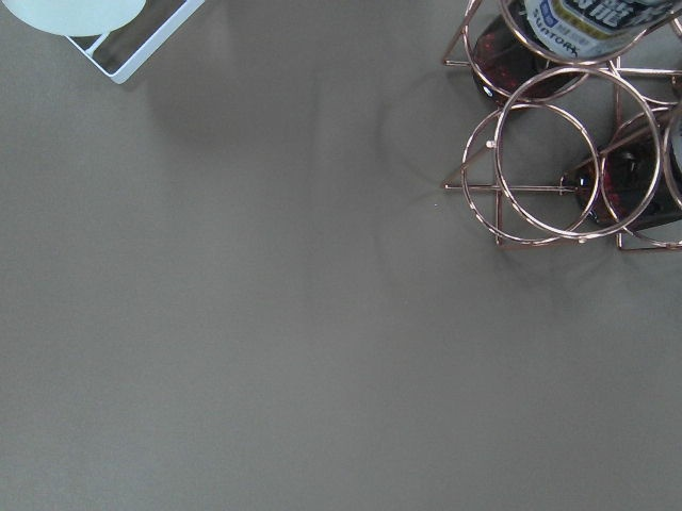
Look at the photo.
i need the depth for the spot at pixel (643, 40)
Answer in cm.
37.1 centimeters.

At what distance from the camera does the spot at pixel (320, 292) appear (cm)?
35.8 centimeters.

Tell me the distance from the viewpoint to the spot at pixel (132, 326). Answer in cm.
35.4 centimeters.

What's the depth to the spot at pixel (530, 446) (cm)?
35.9 centimeters.

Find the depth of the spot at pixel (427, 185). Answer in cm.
36.3 centimeters.

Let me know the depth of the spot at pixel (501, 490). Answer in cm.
35.7 centimeters.

